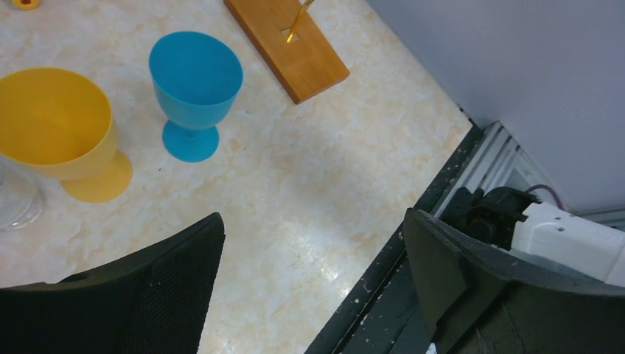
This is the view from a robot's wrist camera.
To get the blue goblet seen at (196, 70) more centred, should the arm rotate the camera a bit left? yes
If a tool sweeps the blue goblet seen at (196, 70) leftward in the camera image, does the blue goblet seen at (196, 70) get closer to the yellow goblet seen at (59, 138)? yes
